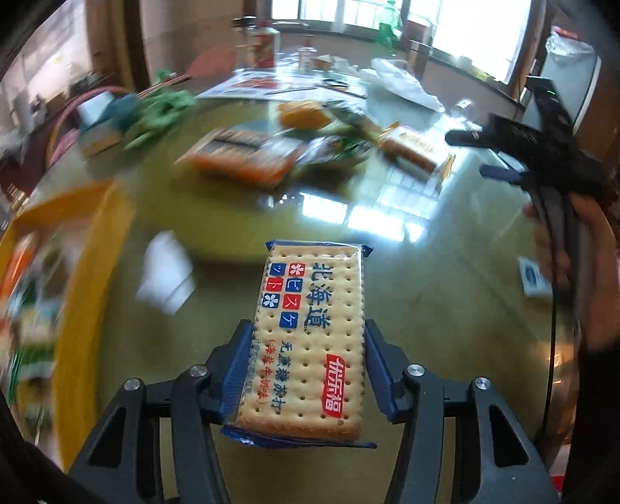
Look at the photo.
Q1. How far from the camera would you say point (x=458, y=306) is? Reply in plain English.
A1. In camera coordinates, point (x=458, y=306) has a depth of 7.4 in.

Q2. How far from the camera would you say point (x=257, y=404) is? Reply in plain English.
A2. In camera coordinates, point (x=257, y=404) has a depth of 3.5 in.

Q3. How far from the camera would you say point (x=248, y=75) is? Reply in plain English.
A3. In camera coordinates, point (x=248, y=75) has a depth of 17.2 in.

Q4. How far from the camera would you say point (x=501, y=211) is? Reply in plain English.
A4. In camera coordinates, point (x=501, y=211) has a depth of 10.7 in.

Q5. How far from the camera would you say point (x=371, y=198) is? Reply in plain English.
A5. In camera coordinates, point (x=371, y=198) has a depth of 9.5 in.

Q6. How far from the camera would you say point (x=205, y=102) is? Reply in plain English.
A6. In camera coordinates, point (x=205, y=102) has a depth of 13.0 in.

